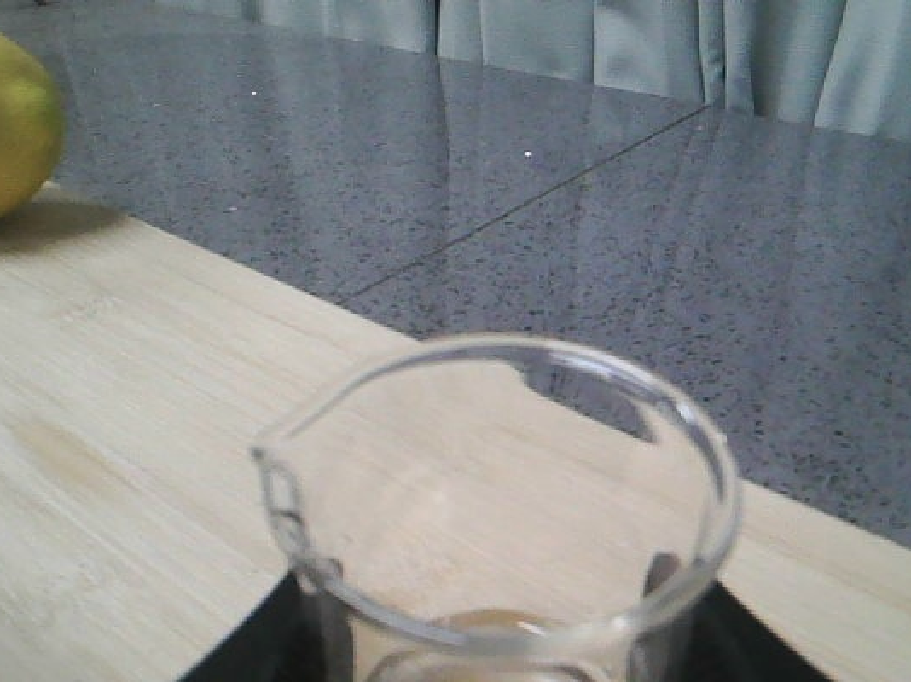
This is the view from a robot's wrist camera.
### does the gripper need to shift left to line up with the lemon
Yes.

### Distance the end effector must still advance to draw even with the lemon? Give it in metres.
0.162 m.

